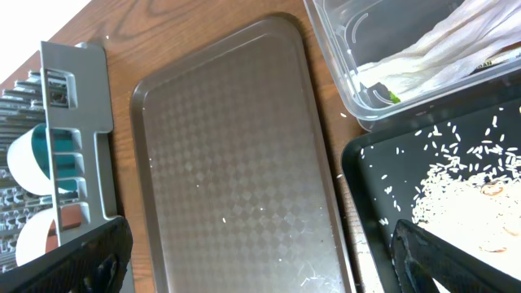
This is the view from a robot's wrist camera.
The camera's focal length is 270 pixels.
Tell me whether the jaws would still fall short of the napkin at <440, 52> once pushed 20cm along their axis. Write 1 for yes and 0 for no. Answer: 0
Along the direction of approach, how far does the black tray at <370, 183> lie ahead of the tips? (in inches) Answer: Approx. 6.2in.
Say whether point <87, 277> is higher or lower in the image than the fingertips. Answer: Lower.
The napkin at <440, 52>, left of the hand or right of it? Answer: Right.
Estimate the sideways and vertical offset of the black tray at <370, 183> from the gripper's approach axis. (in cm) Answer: 11.3cm right and 7.5cm down.
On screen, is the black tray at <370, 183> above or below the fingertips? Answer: Above.
